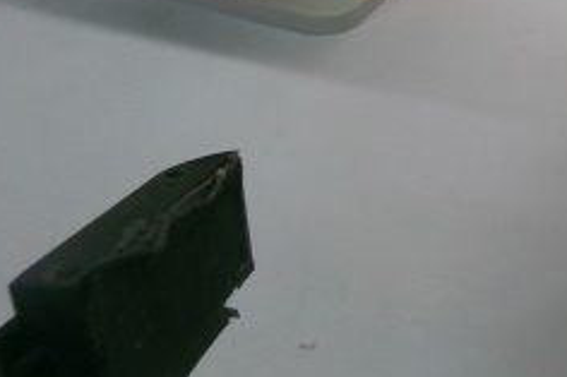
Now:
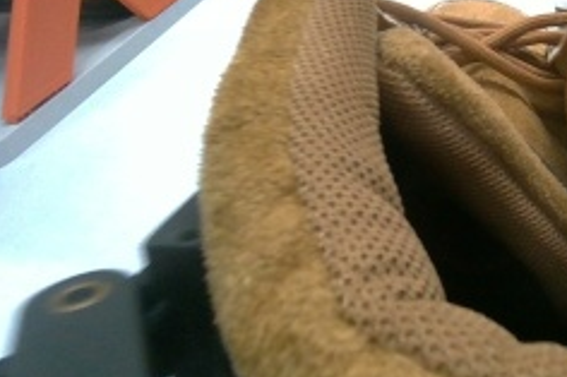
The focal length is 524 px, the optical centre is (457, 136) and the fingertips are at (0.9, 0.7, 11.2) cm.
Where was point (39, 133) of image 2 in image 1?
[373, 7]
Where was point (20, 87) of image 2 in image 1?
out of view
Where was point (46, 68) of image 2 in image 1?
out of view
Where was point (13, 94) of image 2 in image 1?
out of view
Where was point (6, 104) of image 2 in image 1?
out of view
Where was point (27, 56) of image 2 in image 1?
out of view
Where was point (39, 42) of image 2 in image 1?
out of view
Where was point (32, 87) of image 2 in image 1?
out of view
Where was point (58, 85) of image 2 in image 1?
out of view
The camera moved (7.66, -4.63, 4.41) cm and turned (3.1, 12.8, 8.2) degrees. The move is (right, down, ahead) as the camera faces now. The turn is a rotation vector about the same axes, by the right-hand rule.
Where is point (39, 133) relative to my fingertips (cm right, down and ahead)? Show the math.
In image 1: (373, 7)
Lens distortion: small
Without the rotation = (373, 7) rotated by (-3.1, -12.8, -8.2) degrees = (231, 52)
Disparity in x = 231 - 39 = 192 px
Pixels from centre = 231 - 457 = -226 px
Depth = (focal length × move right - pixels from centre × move ahead) / disparity = (524 × 7.66 - (-226) × 4.41) / 192 = (4013.84 - (-996.66)) / 192 = 5010.5 / 192 = 26.1 cm
Right of the camera ≈ -21.1 cm
Down from the camera ≈ -0.1 cm
Offset = (right, down, depth) - fingertips = (-21.1, -0.1, 26.1) - (0.9, 0.7, 11.2) = (-22.0, -0.8, 14.9) cm
Would closing now pinch that exact spot? no
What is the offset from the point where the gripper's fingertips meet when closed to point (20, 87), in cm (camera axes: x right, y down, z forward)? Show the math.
In image 1: out of view, so can't triangulate
Depth by eye ≈ 24.3 cm
Right of the camera ≈ -20.5 cm
Down from the camera ≈ -2.3 cm
Offset = (right, down, depth) - fingertips = (-20.5, -2.3, 24.3) - (0.9, 0.7, 11.2) = (-21.4, -3.0, 13.1) cm
Would closing now pinch that exact spot? no
